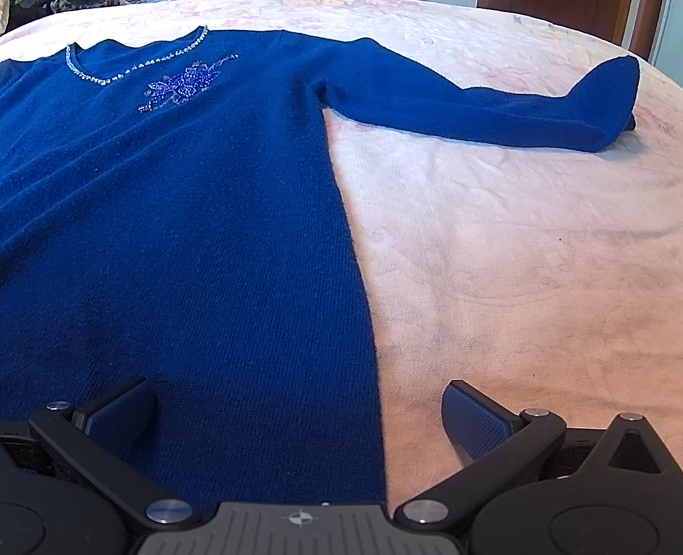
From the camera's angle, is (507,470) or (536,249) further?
(536,249)

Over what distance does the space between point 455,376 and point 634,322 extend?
3.33 inches

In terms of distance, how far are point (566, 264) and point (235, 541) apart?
0.540ft

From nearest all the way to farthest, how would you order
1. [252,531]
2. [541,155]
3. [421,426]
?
1. [252,531]
2. [421,426]
3. [541,155]

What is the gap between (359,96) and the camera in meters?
0.26

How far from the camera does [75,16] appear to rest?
48.7 cm

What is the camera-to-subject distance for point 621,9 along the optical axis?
1.66m

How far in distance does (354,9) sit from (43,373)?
1.700 ft

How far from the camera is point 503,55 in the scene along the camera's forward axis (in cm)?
37.5

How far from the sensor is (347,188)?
193 millimetres

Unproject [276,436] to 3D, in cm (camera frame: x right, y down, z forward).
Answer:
(-1.8, 4.5, 11.6)

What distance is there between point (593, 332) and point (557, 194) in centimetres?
8.8

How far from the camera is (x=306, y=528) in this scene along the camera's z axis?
5.3 centimetres

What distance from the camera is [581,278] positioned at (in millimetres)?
161

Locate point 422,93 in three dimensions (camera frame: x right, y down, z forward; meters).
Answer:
(0.056, -0.123, 0.273)

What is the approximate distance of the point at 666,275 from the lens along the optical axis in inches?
6.52

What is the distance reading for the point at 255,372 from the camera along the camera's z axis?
0.13m

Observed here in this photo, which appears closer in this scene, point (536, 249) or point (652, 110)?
point (536, 249)

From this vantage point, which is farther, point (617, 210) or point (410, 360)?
point (617, 210)

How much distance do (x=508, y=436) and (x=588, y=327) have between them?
83mm

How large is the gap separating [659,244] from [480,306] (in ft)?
0.40

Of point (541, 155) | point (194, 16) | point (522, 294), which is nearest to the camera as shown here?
point (522, 294)

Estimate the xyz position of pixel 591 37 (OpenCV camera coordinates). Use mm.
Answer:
(401, -372, 527)
